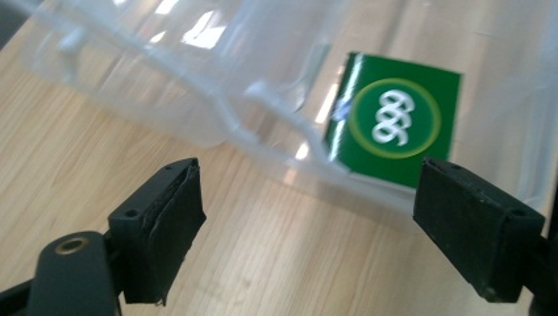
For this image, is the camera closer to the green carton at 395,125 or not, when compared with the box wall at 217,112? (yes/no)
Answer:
yes
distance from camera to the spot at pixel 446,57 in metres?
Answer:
roughly 0.274 m
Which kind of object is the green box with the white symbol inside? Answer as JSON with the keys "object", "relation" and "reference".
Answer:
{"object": "green box", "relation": "in", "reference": "clear plastic container"}
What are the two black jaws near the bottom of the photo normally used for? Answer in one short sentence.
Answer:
They are used for gripping and picking up objects.
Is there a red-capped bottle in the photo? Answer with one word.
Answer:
No
